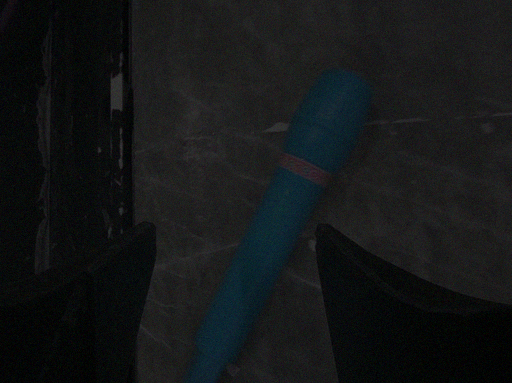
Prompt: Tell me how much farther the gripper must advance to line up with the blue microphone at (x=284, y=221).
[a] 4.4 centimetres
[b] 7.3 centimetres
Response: a

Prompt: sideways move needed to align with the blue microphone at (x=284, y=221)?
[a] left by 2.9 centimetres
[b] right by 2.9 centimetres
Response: b

